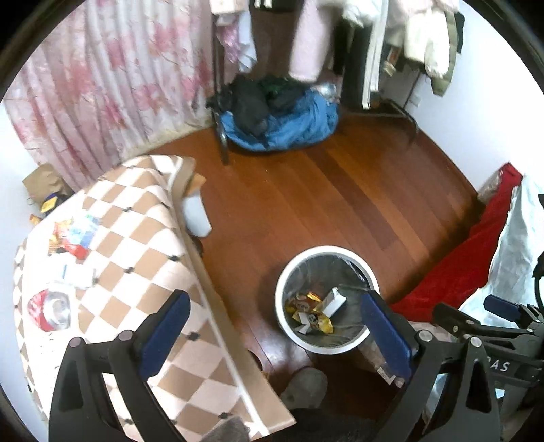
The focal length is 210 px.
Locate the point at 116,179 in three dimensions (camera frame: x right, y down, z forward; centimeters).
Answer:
(-34.1, -11.3, 34.8)

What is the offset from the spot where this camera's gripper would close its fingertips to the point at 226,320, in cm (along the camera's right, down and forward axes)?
(-7.3, 10.3, 16.3)

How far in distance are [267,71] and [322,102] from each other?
1.470ft

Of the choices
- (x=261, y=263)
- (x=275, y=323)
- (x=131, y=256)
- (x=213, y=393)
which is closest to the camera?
(x=213, y=393)

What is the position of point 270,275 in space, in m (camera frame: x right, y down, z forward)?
(-0.011, 0.159, 0.732)

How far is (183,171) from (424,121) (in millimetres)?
1765

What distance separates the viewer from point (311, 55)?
62.4 cm

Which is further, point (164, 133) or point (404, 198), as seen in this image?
point (164, 133)

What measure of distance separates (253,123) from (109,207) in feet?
2.21

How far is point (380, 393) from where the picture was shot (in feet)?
1.71

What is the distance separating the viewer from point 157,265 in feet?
0.90

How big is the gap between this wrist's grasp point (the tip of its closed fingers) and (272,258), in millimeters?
634

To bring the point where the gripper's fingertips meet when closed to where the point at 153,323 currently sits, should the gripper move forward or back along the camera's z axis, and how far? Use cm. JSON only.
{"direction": "back", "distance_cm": 5.7}

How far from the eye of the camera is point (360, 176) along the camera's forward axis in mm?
978

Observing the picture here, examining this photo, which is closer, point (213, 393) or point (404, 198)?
point (213, 393)

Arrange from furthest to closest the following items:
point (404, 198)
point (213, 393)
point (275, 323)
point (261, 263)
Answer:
point (404, 198) > point (261, 263) > point (275, 323) > point (213, 393)

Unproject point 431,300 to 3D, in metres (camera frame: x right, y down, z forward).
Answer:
(0.429, 0.188, 0.423)

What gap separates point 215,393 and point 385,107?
1.97 m

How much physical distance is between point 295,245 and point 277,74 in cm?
103.5

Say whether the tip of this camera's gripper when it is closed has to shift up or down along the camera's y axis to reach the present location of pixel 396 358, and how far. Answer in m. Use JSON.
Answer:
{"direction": "down", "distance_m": 0.019}

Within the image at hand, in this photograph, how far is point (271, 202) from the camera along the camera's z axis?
34.37 inches

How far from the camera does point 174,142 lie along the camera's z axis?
1039mm

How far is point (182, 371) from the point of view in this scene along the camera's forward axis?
0.685 feet

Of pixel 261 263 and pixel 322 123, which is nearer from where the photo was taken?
pixel 261 263

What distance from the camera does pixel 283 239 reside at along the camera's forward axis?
79.7 cm

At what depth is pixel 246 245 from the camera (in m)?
0.78

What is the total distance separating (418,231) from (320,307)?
26.20 inches
